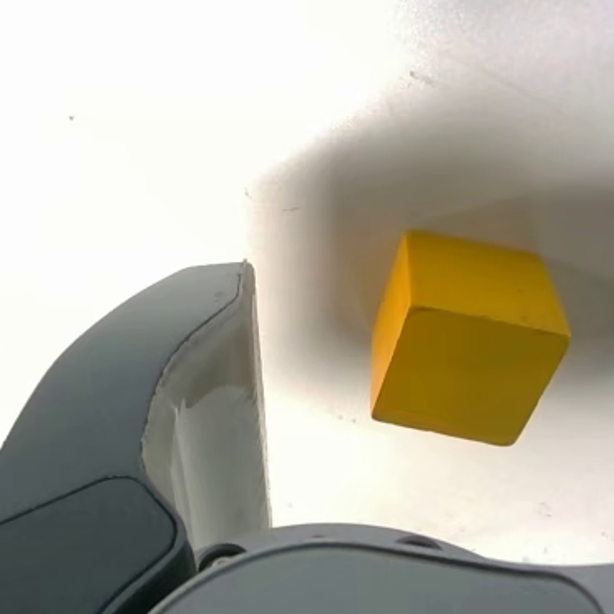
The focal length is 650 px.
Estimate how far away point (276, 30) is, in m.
0.162
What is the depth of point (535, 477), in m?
0.236
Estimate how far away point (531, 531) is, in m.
0.254
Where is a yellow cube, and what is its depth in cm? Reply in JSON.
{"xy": [472, 329], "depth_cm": 15.8}
